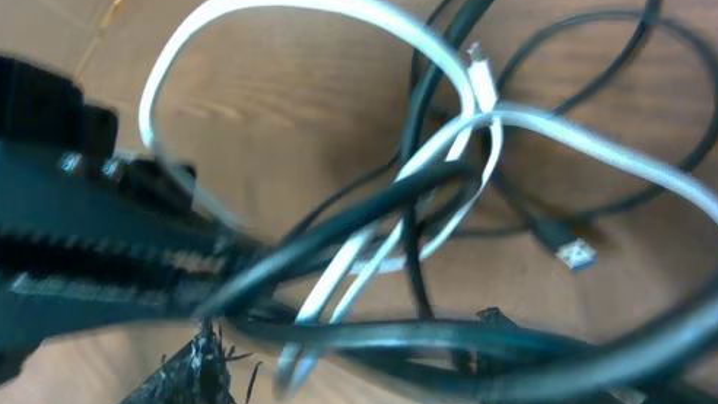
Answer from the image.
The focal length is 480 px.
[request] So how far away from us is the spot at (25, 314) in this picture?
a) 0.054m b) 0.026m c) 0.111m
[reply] c
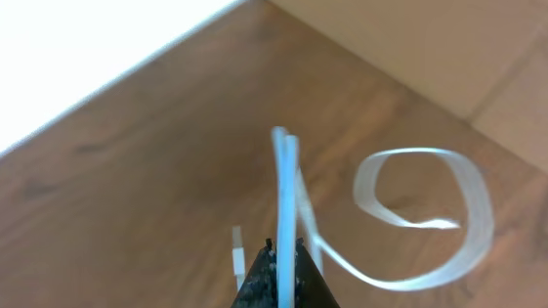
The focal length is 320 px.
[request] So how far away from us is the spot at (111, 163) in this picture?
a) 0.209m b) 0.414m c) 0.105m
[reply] b
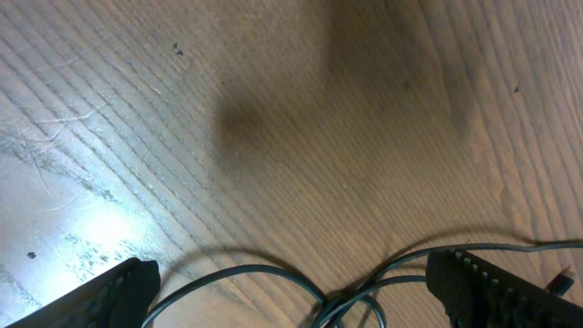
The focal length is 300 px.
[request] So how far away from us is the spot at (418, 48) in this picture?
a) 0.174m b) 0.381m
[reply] a
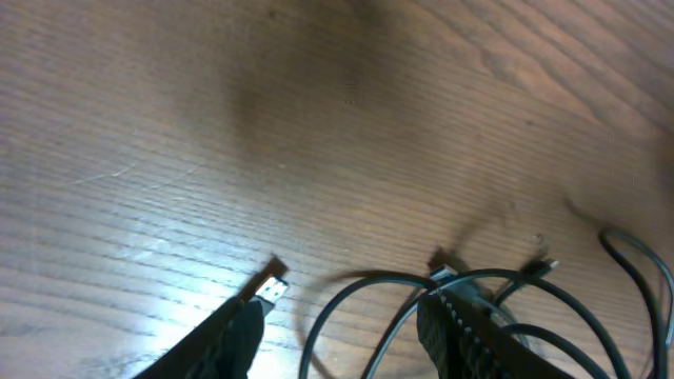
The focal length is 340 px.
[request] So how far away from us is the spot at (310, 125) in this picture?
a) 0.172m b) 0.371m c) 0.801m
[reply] a
